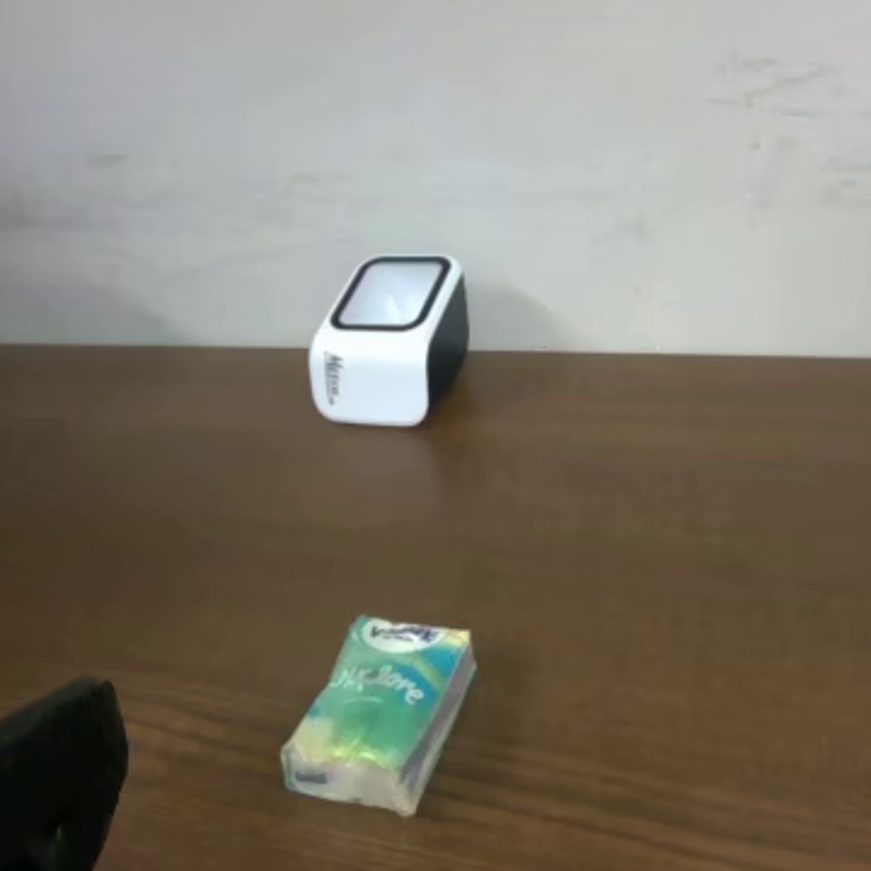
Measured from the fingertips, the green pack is 203 millimetres away.
